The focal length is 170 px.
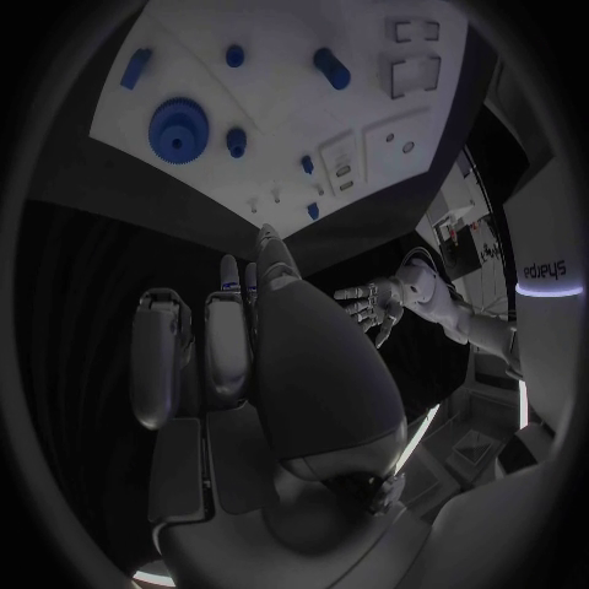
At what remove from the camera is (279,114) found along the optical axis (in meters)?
0.127

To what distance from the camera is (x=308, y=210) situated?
0.310 metres

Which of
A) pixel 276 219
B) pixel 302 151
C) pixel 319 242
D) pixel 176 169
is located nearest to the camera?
pixel 176 169

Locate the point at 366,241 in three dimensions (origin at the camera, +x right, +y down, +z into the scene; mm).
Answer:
(290, -163, 584)

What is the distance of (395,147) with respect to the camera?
19.1 cm

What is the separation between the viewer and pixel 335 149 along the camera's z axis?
0.615ft

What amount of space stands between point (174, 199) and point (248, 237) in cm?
18.3

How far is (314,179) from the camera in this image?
246 millimetres

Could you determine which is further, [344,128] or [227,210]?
[227,210]

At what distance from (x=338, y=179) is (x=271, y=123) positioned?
5.90 inches

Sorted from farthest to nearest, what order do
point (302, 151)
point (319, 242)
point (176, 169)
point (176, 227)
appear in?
point (319, 242)
point (176, 227)
point (302, 151)
point (176, 169)

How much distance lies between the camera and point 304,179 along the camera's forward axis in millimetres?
242

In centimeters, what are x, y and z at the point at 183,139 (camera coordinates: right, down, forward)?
(-10.2, -11.7, 10.8)

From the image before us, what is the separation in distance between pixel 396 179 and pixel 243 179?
304 mm

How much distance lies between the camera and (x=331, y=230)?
1.431 ft

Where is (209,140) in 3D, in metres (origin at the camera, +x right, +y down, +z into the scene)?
(-0.091, -0.136, 0.138)

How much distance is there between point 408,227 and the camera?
54.2cm

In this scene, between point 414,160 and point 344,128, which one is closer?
point 344,128

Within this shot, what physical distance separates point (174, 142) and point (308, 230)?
333 millimetres

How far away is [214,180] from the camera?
19.1cm

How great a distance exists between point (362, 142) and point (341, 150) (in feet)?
0.122

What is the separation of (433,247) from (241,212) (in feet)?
5.793
